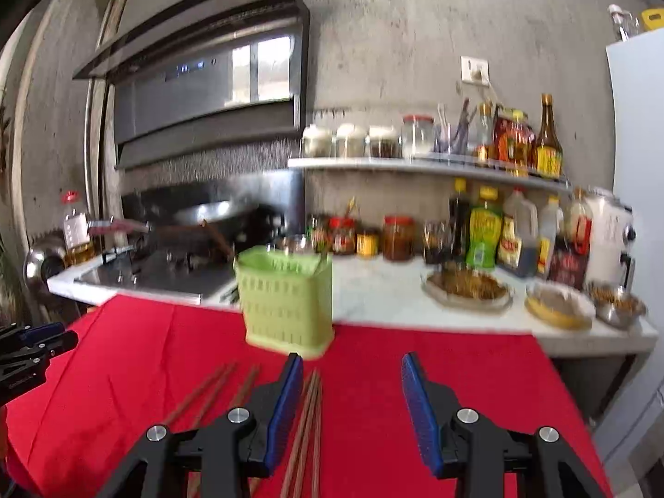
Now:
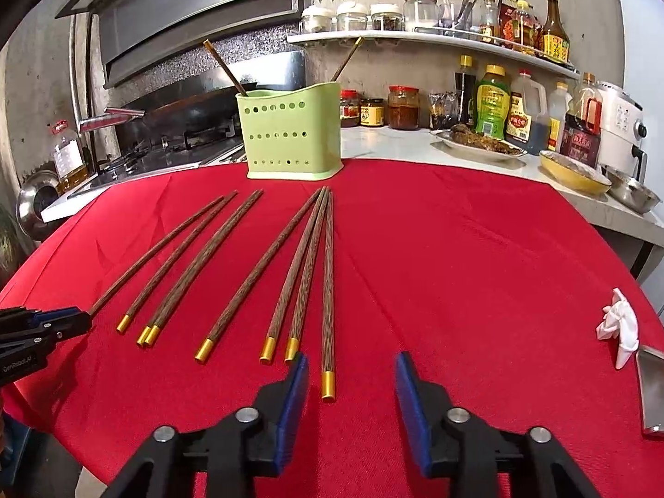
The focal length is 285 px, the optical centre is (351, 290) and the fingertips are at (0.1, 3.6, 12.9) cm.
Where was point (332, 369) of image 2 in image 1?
out of view
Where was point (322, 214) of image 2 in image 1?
[311, 417]
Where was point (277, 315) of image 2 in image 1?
out of view
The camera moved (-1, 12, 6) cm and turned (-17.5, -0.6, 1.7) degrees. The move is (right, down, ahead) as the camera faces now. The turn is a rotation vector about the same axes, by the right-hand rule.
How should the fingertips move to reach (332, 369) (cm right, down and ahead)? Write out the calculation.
In image 1: out of view, so can't triangulate
Depth ≈ 15.0 cm
Right of the camera = (x - centre x) × depth / focal length = (332 - 351) × 15.0 / 285 = -1.0 cm
Down from the camera = (y - centre y) × depth / focal length = (369 - 290) × 15.0 / 285 = 4.2 cm
From the fingertips = (right, down, depth) - fingertips = (-1.0, 4.2, 15.0) - (0.1, 3.6, 12.9) = (-1.1, 0.6, 2.1) cm
Between the fingers? no
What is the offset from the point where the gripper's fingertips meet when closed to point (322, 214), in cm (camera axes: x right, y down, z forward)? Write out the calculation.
In image 1: (311, 417)
Lens distortion: too large to triangulate
Depth ≈ 28.0 cm
Right of the camera = (x - centre x) × depth / focal length = (322 - 351) × 28.0 / 285 = -2.8 cm
Down from the camera = (y - centre y) × depth / focal length = (214 - 290) × 28.0 / 285 = -7.5 cm
From the fingertips = (right, down, depth) - fingertips = (-2.8, -7.5, 28.0) - (0.1, 3.6, 12.9) = (-2.9, -11.1, 15.1) cm
Between the fingers? no
